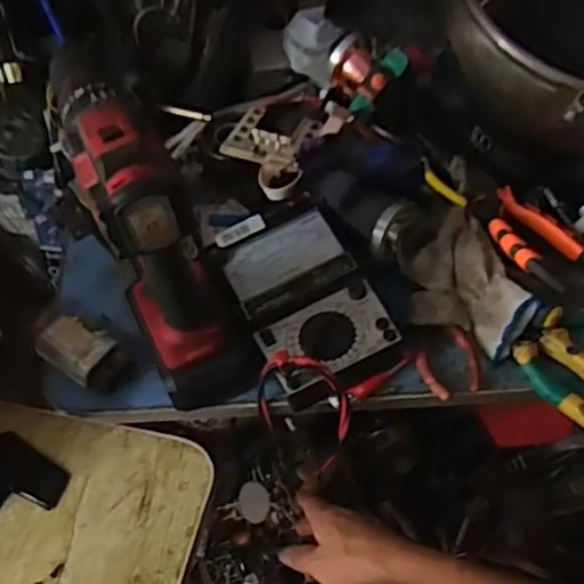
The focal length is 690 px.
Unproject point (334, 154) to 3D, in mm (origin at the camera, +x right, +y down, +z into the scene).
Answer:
(40, -115, 650)

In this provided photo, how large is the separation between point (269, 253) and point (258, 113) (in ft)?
0.56

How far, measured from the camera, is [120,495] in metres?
0.54

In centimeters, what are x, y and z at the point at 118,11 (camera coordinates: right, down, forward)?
(-18.4, -28.6, 82.8)

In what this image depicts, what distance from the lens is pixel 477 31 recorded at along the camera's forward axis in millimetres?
560

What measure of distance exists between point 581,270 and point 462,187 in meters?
0.13

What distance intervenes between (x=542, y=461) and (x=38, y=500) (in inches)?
26.41

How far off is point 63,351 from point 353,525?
0.29 meters

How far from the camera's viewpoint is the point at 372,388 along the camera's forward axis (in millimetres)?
585

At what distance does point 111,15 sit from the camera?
840 millimetres

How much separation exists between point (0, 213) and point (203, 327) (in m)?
0.51

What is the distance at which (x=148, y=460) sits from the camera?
0.56 meters

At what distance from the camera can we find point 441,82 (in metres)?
0.70

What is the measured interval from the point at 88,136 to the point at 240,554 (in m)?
0.61

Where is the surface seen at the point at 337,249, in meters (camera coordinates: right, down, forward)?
(0.041, -0.032, 0.629)

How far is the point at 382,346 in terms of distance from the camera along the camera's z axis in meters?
0.56

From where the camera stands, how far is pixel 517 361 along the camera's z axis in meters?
0.58

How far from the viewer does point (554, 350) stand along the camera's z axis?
0.58 metres
